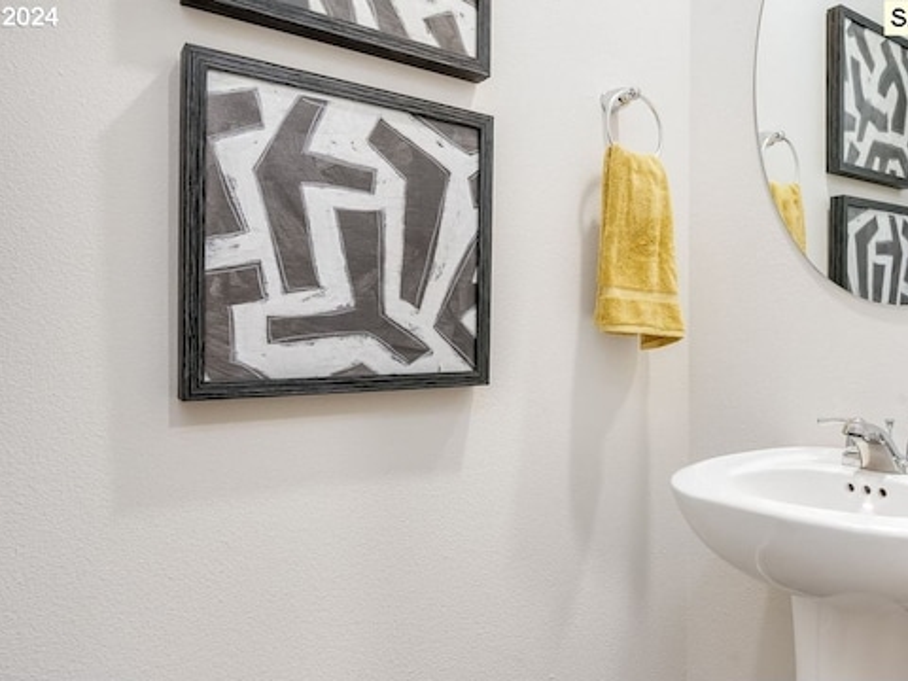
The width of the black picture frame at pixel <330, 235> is 0.5 metres.
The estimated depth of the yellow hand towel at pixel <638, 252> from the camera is 1.5 metres.
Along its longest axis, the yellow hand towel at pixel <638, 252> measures 0.3 metres.
